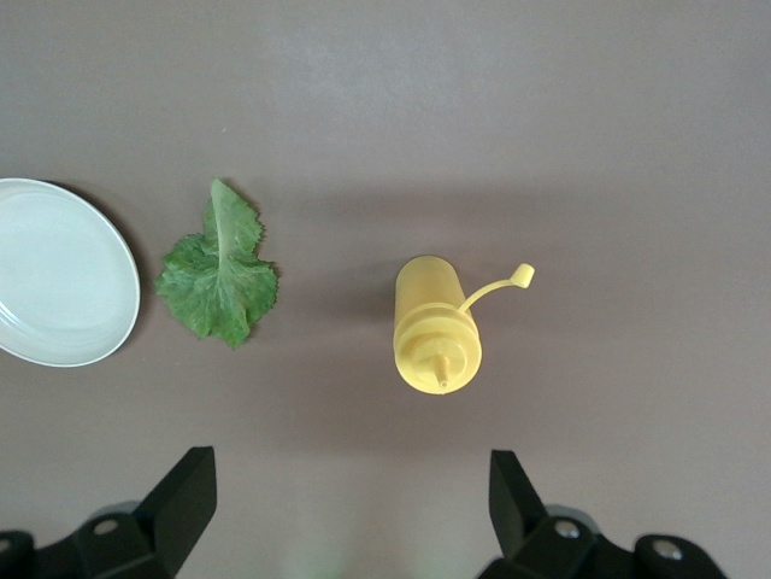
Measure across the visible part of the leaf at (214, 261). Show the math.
Real size: about 11.2 cm
Endpoints: (181, 240), (274, 300)
Size in pixels = sqrt((274 - 181)^2 + (300 - 240)^2) = 111 px
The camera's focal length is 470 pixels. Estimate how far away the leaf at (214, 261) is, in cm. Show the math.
Distance = focal length * real size / size in pixels = 470 * 11.2 / 111 = 47.4 cm
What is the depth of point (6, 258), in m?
0.483
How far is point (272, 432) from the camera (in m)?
0.549
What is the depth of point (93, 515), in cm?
59.8
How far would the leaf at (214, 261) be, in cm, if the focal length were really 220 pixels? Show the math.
Distance = focal length * real size / size in pixels = 220 * 11.2 / 111 = 22.2 cm
